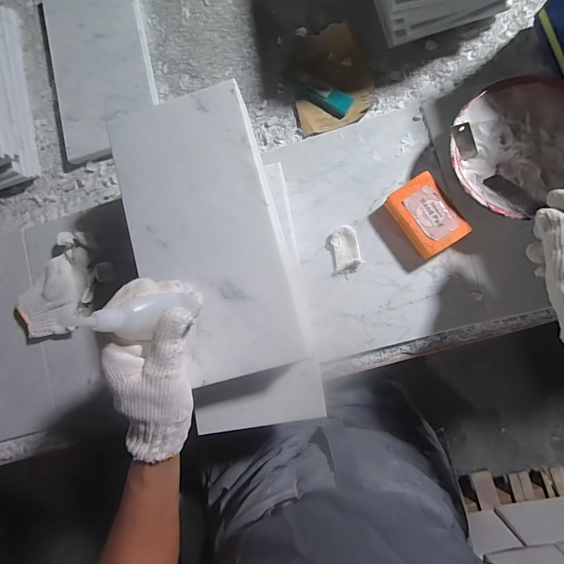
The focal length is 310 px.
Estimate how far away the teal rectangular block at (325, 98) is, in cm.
44.8
